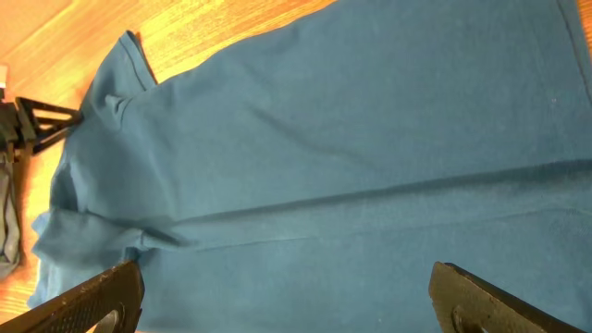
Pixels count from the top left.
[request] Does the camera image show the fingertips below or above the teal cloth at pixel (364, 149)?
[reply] below
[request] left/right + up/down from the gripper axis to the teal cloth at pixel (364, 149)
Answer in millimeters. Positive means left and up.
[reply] (-67, -33)
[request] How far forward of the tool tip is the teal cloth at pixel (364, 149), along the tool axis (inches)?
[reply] 7.6
